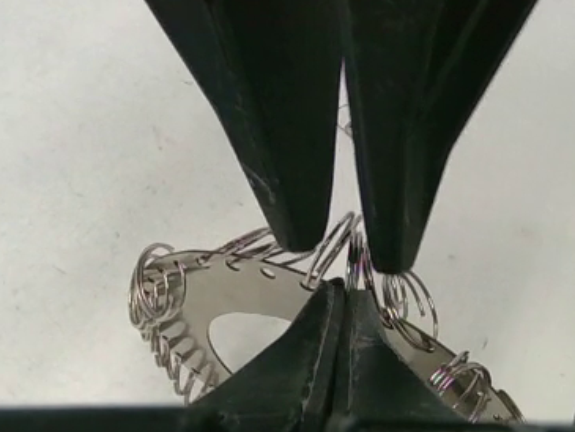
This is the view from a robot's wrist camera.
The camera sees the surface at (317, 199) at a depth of 14.1 cm.
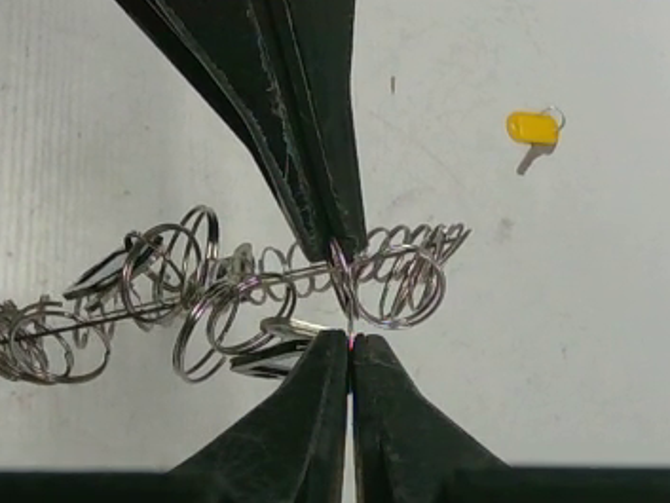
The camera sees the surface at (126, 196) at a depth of 38.5 cm.
